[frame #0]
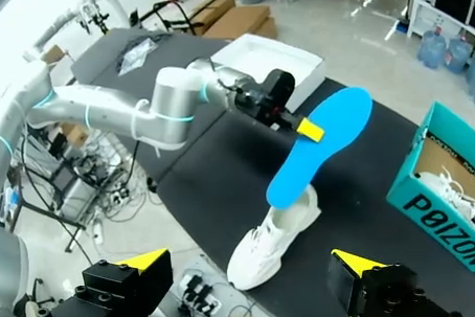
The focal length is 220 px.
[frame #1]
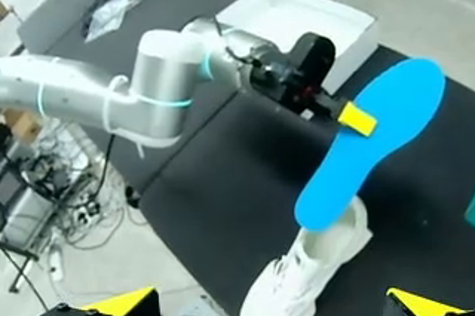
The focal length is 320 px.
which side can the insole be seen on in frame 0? right
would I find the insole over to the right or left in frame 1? right
